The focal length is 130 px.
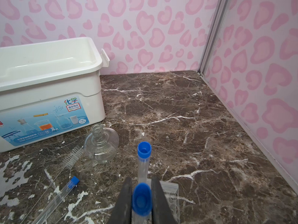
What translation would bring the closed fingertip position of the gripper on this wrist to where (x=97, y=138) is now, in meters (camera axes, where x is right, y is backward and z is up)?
(-0.100, -0.161, -0.002)

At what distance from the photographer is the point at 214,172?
0.291m

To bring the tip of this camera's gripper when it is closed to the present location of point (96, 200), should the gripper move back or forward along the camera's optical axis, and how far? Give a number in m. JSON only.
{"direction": "forward", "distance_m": 0.144}

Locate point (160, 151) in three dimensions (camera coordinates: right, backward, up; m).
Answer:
(0.029, -0.318, -0.094)

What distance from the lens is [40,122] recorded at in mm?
278

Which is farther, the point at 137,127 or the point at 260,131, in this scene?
the point at 260,131

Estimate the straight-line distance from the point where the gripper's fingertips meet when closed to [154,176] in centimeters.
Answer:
20.0

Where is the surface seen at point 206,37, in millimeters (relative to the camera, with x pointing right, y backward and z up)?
(255, -586, 317)

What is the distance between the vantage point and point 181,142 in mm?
342

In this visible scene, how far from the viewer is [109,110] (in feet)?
1.360

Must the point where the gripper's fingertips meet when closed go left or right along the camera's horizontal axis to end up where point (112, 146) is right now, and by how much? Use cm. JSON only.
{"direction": "left", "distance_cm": 7.2}

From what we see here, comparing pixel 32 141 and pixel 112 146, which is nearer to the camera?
pixel 112 146

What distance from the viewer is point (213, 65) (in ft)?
2.017

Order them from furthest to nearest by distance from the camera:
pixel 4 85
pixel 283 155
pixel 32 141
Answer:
pixel 283 155
pixel 32 141
pixel 4 85

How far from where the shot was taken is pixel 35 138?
0.981 ft

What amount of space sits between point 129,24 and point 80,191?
0.555 metres

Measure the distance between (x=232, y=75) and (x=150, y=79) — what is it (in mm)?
321

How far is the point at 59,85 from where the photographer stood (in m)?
0.245

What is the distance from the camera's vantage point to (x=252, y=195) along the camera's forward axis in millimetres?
264

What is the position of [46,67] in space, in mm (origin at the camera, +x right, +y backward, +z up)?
(-331, -380, 134)

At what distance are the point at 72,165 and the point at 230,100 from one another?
587 millimetres

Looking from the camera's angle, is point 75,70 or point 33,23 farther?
point 33,23

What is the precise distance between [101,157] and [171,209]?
0.539 ft

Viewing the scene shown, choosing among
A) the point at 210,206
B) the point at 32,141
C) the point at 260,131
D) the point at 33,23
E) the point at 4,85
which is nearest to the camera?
the point at 4,85

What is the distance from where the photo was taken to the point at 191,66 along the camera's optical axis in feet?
2.187

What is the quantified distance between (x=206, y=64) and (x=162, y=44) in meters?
0.244

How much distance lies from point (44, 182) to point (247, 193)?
1.389 ft
